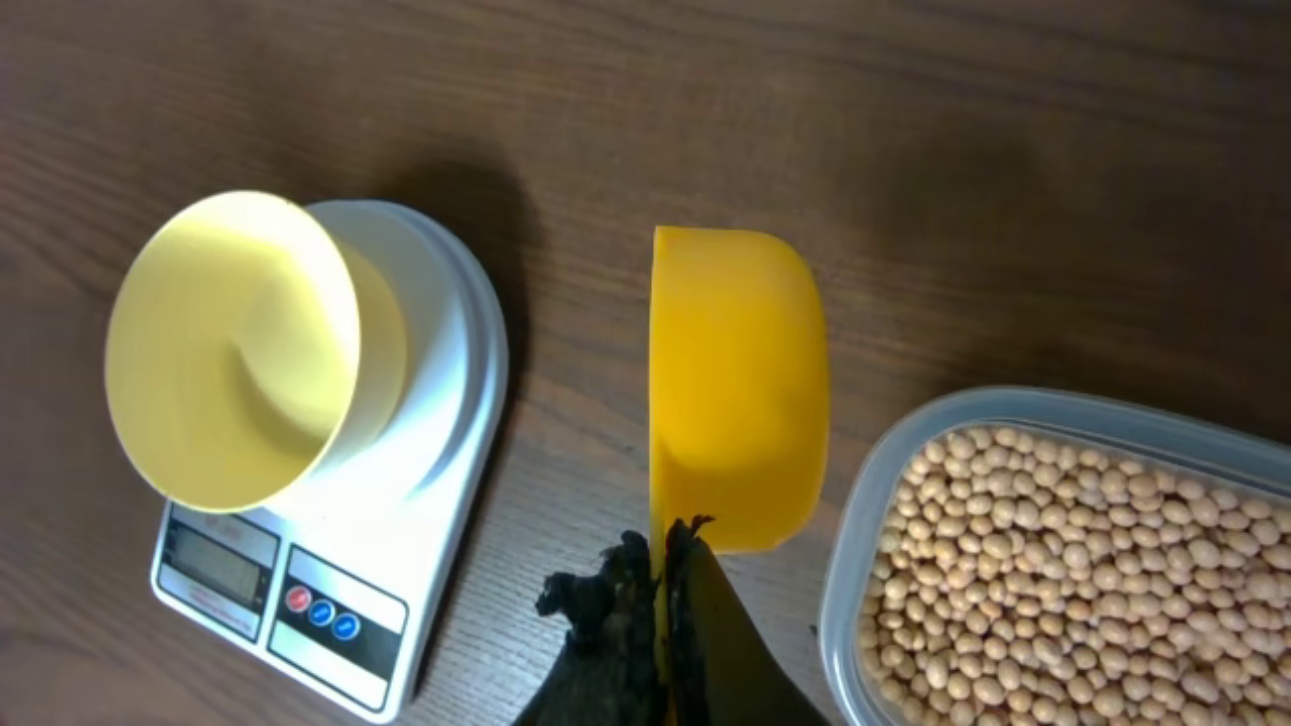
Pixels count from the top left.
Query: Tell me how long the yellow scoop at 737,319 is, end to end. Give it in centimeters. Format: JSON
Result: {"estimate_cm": 5.7}
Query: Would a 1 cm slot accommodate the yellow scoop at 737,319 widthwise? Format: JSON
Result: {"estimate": false}
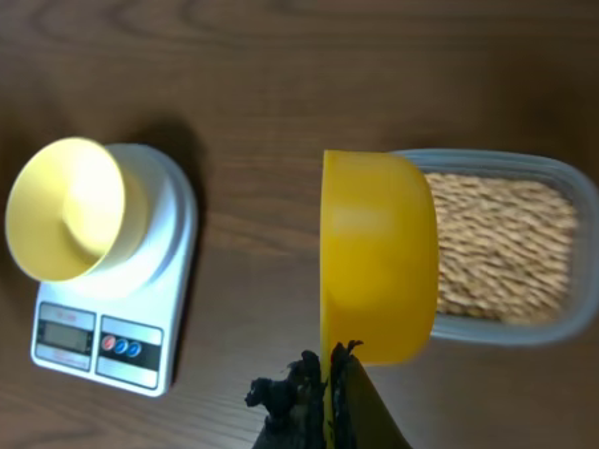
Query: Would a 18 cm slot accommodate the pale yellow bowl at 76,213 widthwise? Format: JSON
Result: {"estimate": true}
